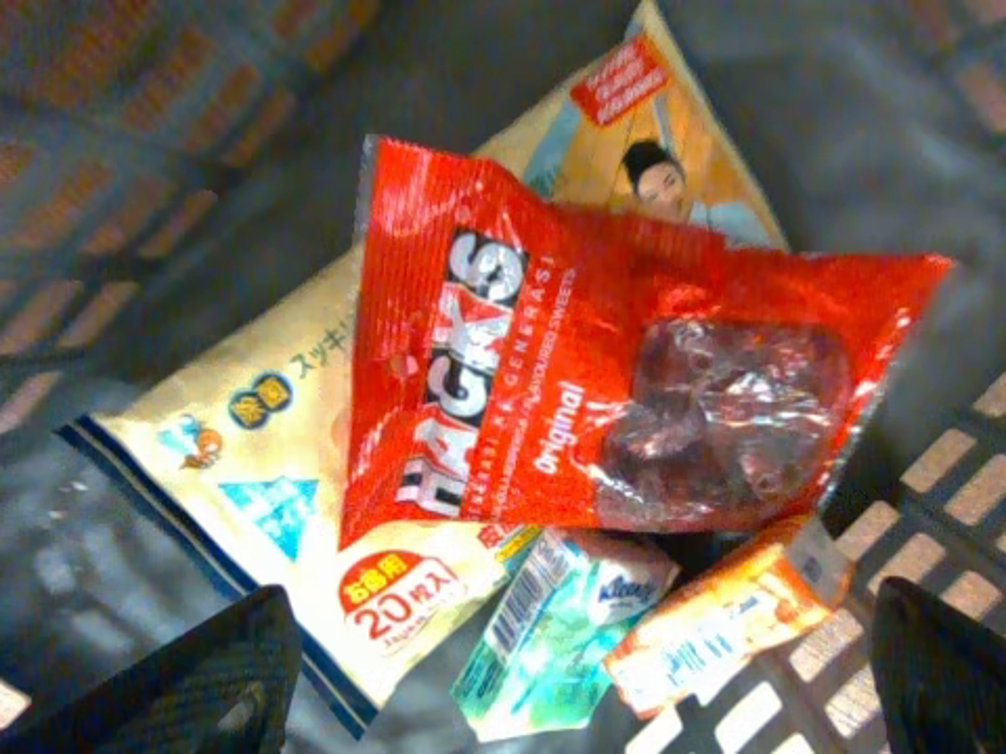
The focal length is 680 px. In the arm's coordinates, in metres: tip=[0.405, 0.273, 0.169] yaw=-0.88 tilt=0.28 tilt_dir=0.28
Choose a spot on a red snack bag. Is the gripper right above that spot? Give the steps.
Red snack bag: pixel (621, 373)
Where the gripper would land: (544, 424)
Error right in the picture: about 0.021 m
Error up in the picture: about 0.015 m
Picture right, in the arm's axes = (cos(yaw), sin(yaw)) = (cos(-0.88), sin(-0.88)) = (0.637, -0.771)
Picture up, in the arm's axes = (-sin(yaw), cos(yaw)) = (0.771, 0.637)
Move = error right * picture right + error up * picture up = 0.021 * (0.637, -0.771) + 0.015 * (0.771, 0.637) = (0.025, -0.007) m
Goal = tip + move = (0.405, 0.273) + (0.025, -0.007) = (0.430, 0.266) m
Distance to move = sqrt(0.025^2 + (-0.007)^2) = 0.026 m
Lined up (within 0.02 m)? 0.026 >= 0.02, so no
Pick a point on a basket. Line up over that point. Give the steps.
Basket: pixel (133, 122)
Where the gripper would land: (544, 424)
Error right in the picture: about -0.100 m
Error up in the picture: about 0.079 m
Picture right, in the arm's axes = (cos(yaw), sin(yaw)) = (cos(-0.88), sin(-0.88)) = (0.637, -0.771)
Picture up, in the arm's axes = (-sin(yaw), cos(yaw)) = (0.771, 0.637)
Move = error right * picture right + error up * picture up = -0.100 * (0.637, -0.771) + 0.079 * (0.771, 0.637) = (-0.003, 0.127) m
Goal = tip + move = (0.405, 0.273) + (-0.003, 0.127) = (0.402, 0.400) m
Distance to move = sqrt((-0.003)^2 + 0.127^2) = 0.127 m
Lined up already (within 0.02 m)? 0.127 >= 0.02, so no
